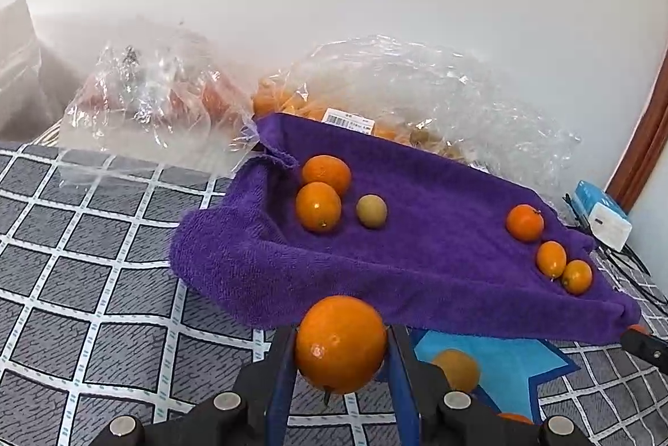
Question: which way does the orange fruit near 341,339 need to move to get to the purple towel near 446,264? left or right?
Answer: Right.

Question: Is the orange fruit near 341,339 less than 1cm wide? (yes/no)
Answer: No.

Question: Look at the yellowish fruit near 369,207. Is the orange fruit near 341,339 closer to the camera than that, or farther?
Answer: Closer.

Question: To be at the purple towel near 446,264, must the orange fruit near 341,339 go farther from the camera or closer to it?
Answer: Farther.

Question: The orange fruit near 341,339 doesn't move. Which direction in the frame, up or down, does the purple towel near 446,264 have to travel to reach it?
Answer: Down.

